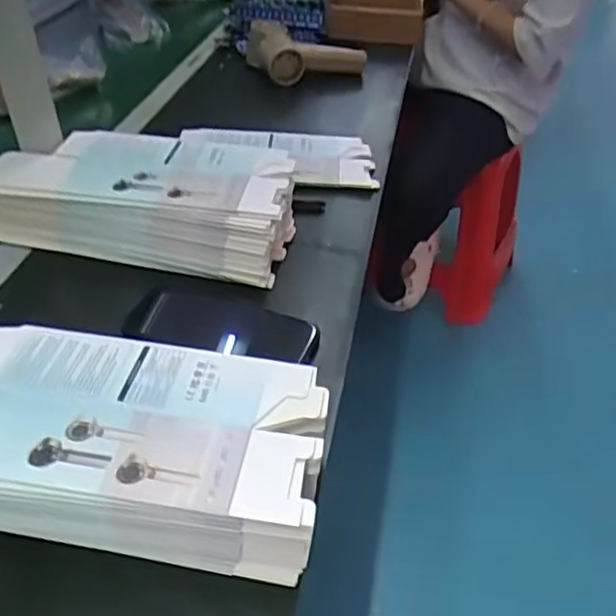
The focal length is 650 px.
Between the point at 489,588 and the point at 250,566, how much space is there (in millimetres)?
1906

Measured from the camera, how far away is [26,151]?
0.640m

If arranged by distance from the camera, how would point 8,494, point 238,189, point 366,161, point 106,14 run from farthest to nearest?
1. point 106,14
2. point 366,161
3. point 238,189
4. point 8,494

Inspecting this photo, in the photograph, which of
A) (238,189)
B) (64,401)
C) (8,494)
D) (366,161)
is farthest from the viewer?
(366,161)

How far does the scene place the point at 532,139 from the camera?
1369 mm

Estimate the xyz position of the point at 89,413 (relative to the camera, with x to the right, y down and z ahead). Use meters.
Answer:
(-0.128, 0.062, 0.382)

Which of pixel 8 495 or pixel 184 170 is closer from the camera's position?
pixel 8 495

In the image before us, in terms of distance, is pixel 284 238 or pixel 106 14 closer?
pixel 284 238

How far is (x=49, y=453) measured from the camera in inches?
14.10

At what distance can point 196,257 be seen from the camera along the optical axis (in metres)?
0.574

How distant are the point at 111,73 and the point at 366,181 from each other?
627mm

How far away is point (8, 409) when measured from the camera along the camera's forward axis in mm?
386

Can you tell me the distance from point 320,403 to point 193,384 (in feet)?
0.261

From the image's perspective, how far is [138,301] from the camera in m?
0.631

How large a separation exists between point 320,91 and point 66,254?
56.2 cm

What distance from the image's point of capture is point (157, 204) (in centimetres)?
56.6

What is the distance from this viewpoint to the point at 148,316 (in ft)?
2.118

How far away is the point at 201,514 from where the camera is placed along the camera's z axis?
33.8 centimetres

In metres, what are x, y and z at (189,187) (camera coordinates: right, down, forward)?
(-0.105, -0.107, 0.580)

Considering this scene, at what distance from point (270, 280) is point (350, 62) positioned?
0.568m

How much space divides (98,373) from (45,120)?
0.339 metres

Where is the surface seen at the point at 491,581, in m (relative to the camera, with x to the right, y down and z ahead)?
(0.571, 0.853, 2.027)

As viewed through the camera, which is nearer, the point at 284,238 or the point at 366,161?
the point at 284,238
